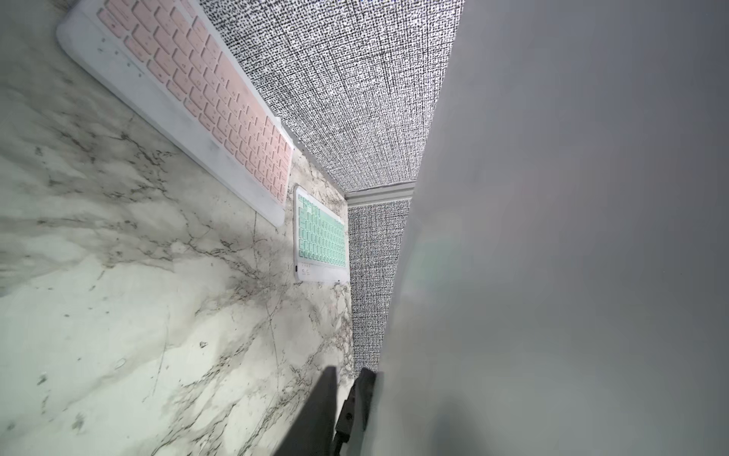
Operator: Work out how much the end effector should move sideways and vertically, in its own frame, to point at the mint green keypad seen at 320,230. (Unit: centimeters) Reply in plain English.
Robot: Aligning the claw with the mint green keypad seen at 320,230 in the gripper's frame takes 10.4 centimeters left and 14.0 centimeters down.
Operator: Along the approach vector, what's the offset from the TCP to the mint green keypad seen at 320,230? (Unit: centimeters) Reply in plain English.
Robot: To be level with the mint green keypad seen at 320,230, the gripper must still advance 39.5 centimeters.
